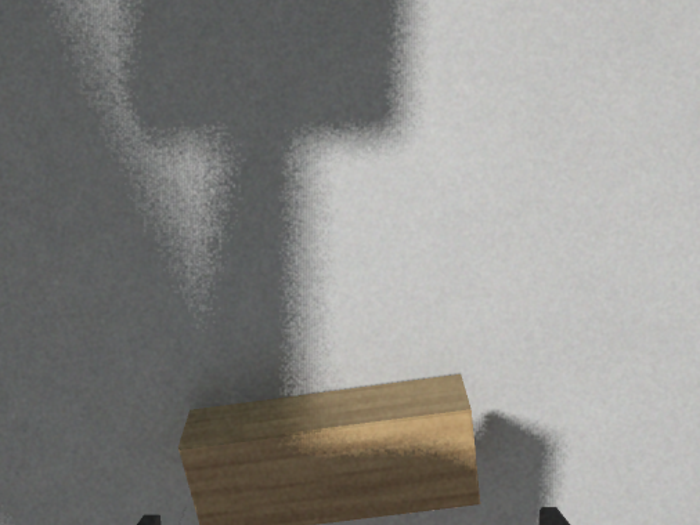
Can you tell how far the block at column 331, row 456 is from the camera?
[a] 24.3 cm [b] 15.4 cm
[b] 15.4 cm
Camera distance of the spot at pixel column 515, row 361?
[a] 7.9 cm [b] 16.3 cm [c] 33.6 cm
[b] 16.3 cm
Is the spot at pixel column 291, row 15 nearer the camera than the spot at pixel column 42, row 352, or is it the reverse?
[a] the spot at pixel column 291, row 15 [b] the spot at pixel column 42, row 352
[a] the spot at pixel column 291, row 15
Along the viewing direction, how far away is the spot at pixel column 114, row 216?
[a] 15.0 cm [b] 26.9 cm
[a] 15.0 cm
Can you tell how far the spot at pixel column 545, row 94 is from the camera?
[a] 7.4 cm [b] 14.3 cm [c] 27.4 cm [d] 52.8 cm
[b] 14.3 cm
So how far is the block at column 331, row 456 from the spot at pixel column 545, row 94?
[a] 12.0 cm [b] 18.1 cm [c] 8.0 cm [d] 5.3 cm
[c] 8.0 cm
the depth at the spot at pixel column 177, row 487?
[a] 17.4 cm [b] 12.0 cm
[a] 17.4 cm
